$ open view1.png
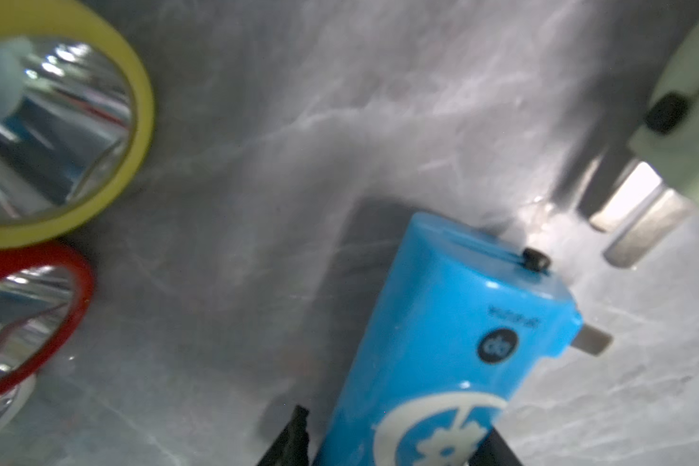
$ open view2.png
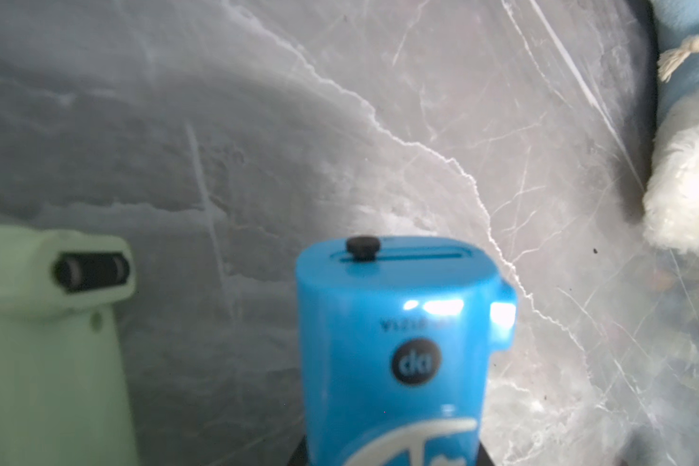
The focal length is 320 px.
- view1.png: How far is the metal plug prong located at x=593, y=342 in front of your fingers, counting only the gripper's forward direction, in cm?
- about 0.7 cm
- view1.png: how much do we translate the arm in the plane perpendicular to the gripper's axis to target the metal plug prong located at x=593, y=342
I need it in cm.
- right 5.6 cm and up 2.6 cm
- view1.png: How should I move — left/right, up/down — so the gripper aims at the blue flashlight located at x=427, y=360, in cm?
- right 0.6 cm and up 4.3 cm
